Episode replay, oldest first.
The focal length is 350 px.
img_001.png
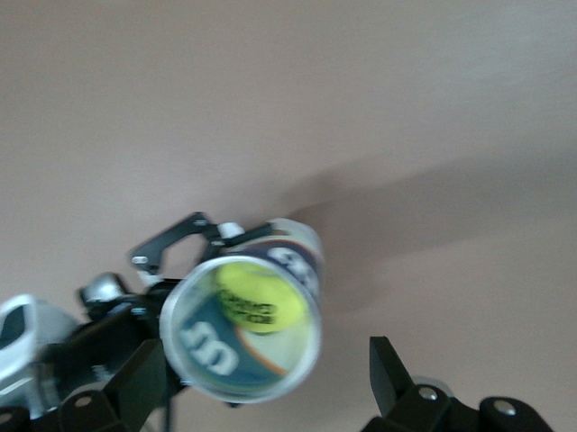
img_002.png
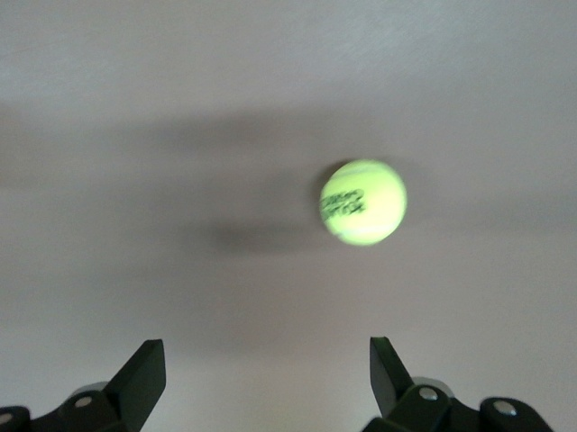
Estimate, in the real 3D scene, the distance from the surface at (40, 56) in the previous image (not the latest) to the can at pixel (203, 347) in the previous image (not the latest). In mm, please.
My estimate is 394 mm.
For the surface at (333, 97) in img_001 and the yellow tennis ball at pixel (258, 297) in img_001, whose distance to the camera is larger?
the surface at (333, 97) in img_001
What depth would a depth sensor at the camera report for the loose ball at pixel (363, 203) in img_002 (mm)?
Roughly 260 mm.
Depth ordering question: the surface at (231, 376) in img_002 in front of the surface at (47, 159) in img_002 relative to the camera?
No.
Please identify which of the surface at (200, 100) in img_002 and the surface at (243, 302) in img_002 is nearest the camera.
The surface at (200, 100) in img_002 is in front.
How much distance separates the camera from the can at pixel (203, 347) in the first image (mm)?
Maybe 201 mm.
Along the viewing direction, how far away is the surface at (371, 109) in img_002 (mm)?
Maybe 290 mm.
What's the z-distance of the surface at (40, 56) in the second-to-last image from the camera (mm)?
390 mm from the camera.
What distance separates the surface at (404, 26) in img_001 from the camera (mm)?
Estimated at 307 mm.
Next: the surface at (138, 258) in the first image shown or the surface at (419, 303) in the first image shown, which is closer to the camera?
The closer one is the surface at (138, 258) in the first image shown.
